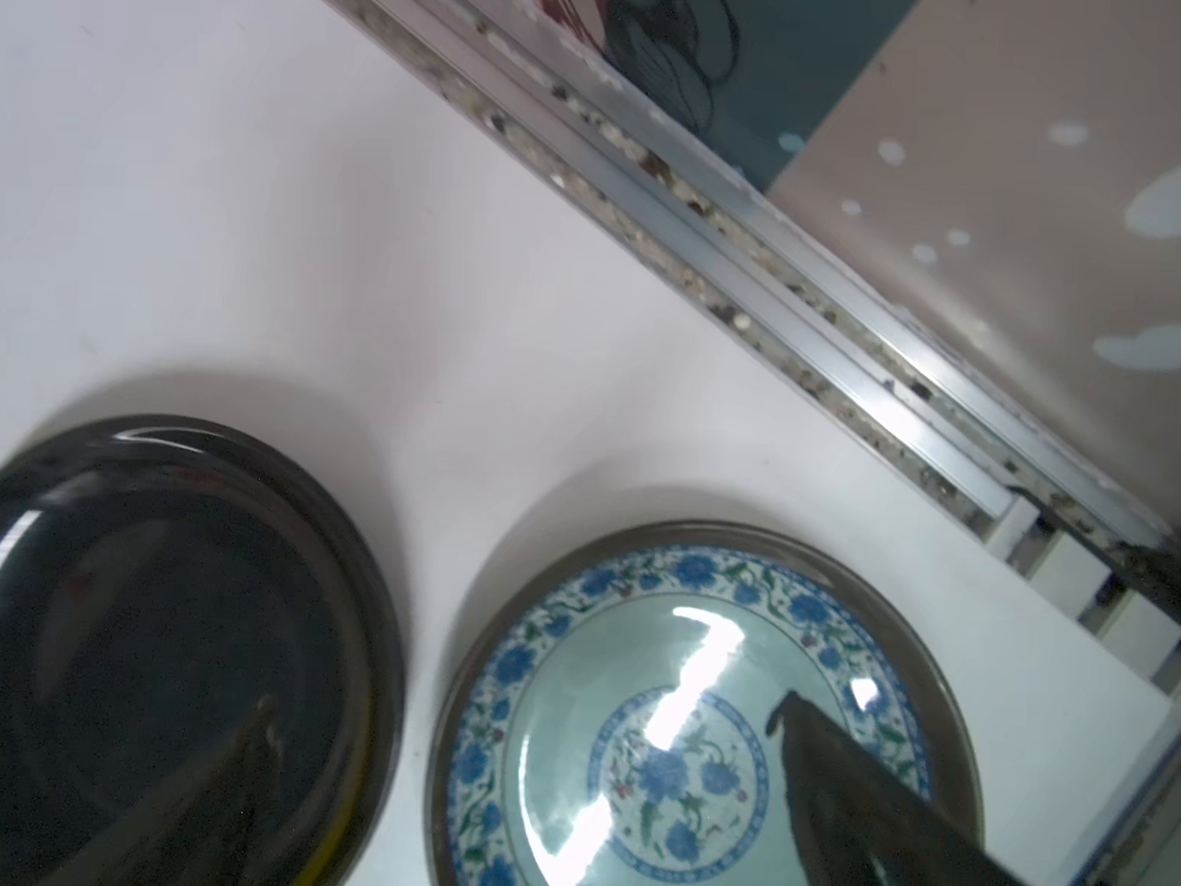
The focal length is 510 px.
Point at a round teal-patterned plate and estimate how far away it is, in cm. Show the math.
Location: (607, 781)
Edges: (445, 711), (955, 705)
Size in pixels = √((955 - 445)² + (711 - 705)²) = 510 px
Physical size ≈ 14.3 cm
Depth = focal length · physical size / size in pixels = 510 · 14.3 / 510 = 14.3 cm
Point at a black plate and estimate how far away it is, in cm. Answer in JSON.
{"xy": [147, 681], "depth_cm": 16.0}
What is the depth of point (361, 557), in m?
0.148
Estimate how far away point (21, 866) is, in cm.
15.2
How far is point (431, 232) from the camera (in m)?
0.166
